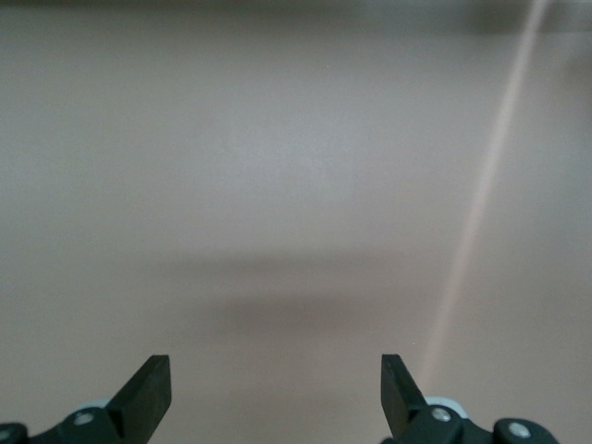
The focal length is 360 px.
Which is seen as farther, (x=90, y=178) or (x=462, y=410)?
(x=462, y=410)

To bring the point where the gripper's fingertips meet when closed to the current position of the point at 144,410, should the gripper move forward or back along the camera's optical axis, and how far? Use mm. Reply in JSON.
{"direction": "back", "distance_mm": 38}

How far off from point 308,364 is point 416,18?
555mm

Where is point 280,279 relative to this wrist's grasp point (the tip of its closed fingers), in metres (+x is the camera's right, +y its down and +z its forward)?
(-0.018, 0.021, 0.390)

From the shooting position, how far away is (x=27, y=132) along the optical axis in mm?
521

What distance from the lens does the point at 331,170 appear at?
54.5cm

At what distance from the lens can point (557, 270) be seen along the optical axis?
57.1 cm

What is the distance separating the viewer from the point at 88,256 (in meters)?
0.539

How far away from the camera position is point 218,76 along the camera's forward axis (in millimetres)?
527

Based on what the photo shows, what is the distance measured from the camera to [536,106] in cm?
55.0

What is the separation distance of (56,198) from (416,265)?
1.825 ft

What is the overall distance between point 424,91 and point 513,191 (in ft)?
0.695

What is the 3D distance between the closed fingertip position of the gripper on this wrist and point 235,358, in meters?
0.431

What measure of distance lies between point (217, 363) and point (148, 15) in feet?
1.741

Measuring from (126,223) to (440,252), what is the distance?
1.593ft

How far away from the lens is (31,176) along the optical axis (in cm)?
52.6

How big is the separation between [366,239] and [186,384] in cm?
36.3

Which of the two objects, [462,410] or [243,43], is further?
[462,410]

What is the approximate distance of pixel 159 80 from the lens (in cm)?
52.4

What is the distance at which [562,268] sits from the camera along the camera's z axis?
1.874ft

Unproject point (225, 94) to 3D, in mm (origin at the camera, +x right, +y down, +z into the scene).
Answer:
(-109, -194, 529)

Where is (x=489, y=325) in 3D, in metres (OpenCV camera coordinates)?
(0.307, 0.160, 0.573)

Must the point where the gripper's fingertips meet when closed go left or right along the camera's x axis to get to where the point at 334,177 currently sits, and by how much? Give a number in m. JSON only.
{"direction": "right", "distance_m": 0.064}

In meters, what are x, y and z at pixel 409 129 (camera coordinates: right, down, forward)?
(0.168, -0.146, 0.545)
